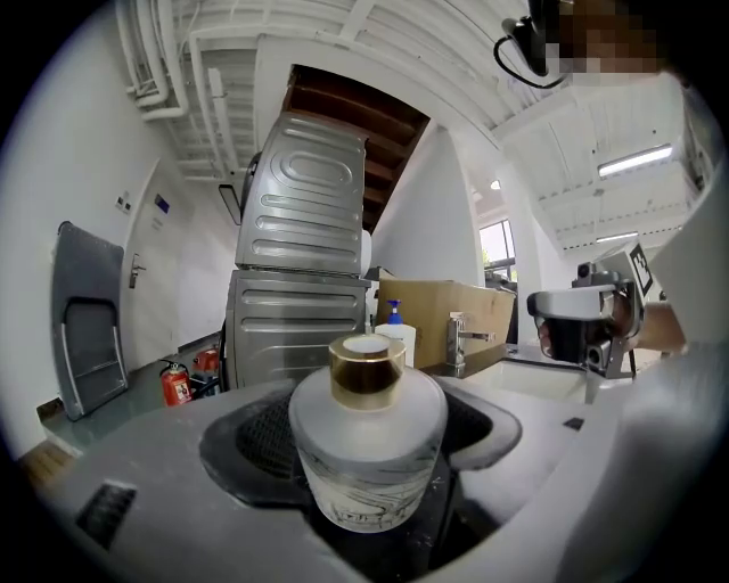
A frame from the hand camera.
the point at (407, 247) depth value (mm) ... 1673
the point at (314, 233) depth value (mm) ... 621
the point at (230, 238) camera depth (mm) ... 3227
